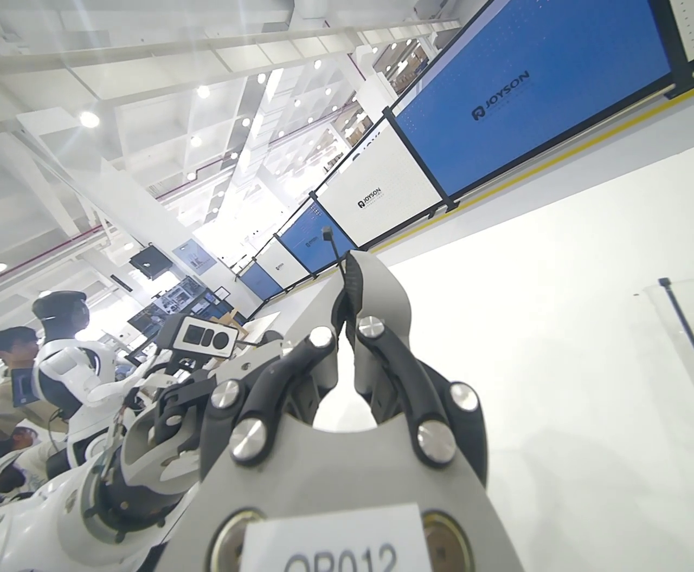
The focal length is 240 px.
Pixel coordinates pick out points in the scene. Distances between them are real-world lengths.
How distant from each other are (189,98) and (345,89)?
326.3 cm

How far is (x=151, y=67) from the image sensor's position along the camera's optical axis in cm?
263.3

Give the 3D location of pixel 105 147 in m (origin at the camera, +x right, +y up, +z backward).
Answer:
(-3.200, 1.517, -2.998)

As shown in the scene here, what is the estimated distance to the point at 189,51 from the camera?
2869 millimetres

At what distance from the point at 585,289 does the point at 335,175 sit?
3.009 metres

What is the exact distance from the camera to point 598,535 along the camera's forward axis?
13.1cm

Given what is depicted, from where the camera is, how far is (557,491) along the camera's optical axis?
0.509 feet

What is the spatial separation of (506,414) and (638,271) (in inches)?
7.04

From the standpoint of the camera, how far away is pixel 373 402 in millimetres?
92

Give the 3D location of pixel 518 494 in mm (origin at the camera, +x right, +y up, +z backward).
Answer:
(108, -156, -167)

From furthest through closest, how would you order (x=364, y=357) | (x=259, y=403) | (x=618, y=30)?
(x=618, y=30)
(x=364, y=357)
(x=259, y=403)

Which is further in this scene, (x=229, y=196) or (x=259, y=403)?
(x=229, y=196)

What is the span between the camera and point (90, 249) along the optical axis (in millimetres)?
3869

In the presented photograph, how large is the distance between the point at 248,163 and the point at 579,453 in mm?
6139

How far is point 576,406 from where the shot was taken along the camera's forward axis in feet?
0.591

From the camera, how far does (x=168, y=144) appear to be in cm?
369.4

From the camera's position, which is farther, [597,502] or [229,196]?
[229,196]
